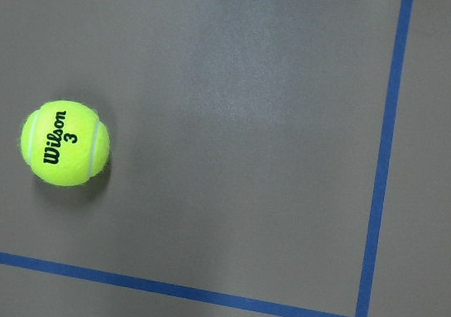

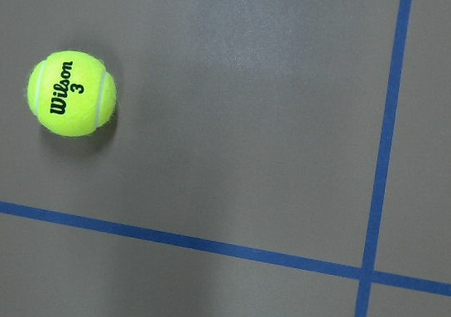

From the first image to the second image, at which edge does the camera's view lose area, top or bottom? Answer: top
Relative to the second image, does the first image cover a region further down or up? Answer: up
